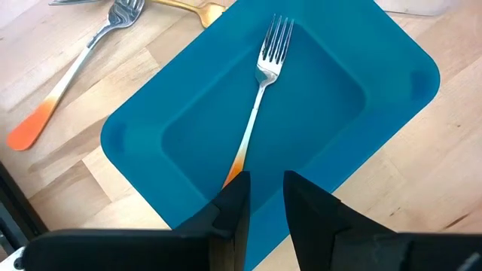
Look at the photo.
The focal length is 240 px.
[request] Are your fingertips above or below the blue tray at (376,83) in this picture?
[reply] The fingertips appear below the blue tray at (376,83) in the picture.
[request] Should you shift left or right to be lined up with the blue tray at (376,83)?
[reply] To center on the blue tray at (376,83), the arm must translate right.
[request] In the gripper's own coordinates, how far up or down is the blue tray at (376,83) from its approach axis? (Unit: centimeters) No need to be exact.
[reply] In the gripper's own frame, the vertical correction needed to align with the blue tray at (376,83) is 3 cm up.
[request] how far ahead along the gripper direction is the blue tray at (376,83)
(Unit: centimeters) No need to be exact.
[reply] The forward distance from the fingertips along the approach axis to the blue tray at (376,83) is 10 cm.
